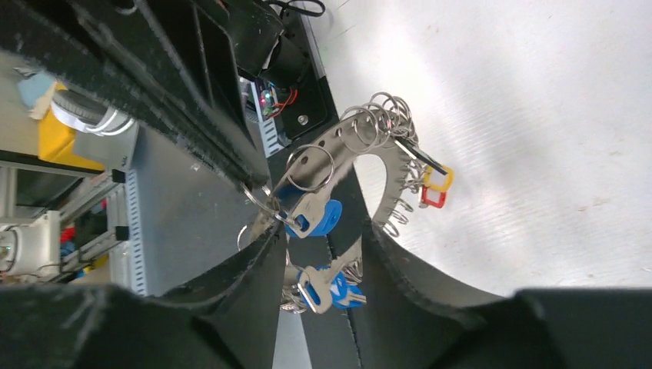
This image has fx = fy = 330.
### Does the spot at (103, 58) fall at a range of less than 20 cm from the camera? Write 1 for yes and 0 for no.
1

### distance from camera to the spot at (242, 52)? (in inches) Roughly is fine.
14 in.

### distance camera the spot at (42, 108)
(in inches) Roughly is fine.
82 in.

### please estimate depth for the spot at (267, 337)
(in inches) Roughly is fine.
4 in.

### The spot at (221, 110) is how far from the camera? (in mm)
145 mm.

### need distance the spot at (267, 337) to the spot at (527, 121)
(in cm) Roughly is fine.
32 cm.

